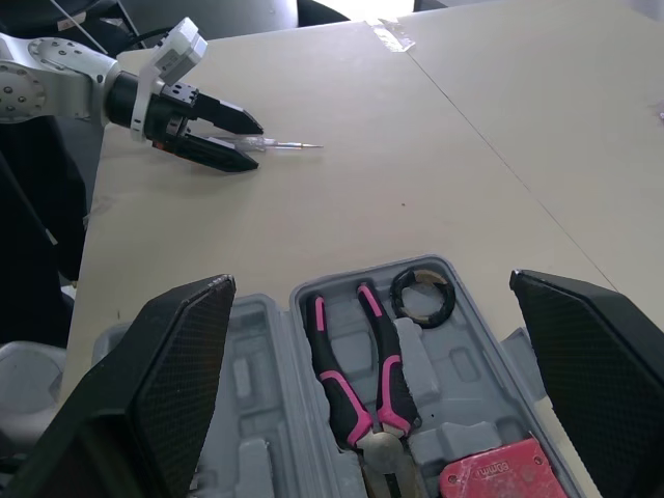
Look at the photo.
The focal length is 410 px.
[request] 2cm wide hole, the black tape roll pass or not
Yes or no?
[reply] No
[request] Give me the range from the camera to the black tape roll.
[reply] 29.7cm
